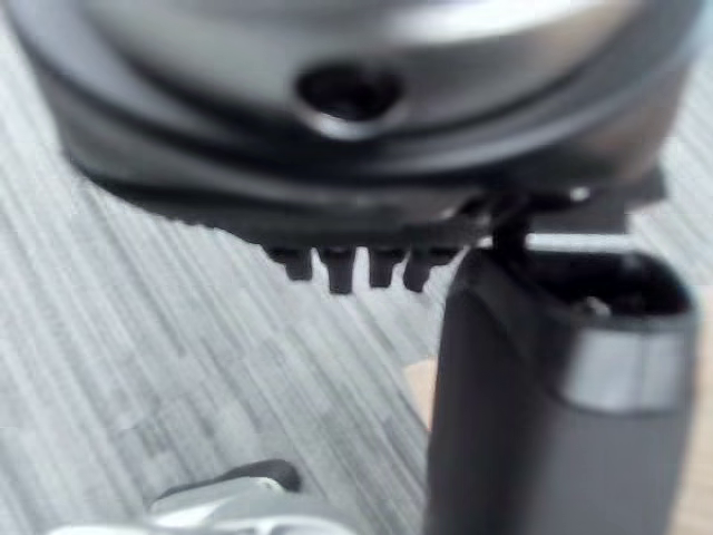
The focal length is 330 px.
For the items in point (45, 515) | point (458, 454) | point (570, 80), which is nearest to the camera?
point (570, 80)

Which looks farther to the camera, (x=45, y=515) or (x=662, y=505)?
(x=45, y=515)

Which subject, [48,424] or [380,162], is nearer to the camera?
[380,162]

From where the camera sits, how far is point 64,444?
0.441 metres

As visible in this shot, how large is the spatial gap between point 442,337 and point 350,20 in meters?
0.059

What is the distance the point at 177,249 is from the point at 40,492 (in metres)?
0.370

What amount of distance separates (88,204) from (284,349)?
39.2 cm

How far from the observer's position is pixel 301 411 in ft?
1.744

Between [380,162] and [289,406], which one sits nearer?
[380,162]

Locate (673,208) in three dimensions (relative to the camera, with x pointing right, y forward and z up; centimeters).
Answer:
(86.3, 93.9, 22.9)

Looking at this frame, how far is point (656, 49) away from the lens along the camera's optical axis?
40 millimetres

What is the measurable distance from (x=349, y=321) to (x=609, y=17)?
1.865 ft

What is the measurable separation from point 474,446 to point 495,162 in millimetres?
45

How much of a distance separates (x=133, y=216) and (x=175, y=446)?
1.208 feet

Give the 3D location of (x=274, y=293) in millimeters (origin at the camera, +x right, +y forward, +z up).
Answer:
(-167, 574, -9)

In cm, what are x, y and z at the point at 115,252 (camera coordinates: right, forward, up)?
(-40.4, 52.4, 5.8)

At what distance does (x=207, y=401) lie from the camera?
0.501m

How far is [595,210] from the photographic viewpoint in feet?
0.164

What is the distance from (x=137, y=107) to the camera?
0.126 ft

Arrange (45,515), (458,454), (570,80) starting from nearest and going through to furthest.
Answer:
(570,80)
(458,454)
(45,515)

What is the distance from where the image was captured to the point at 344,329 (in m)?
0.589

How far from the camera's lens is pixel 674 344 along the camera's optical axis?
4.0 centimetres

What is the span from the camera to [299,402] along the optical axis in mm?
534
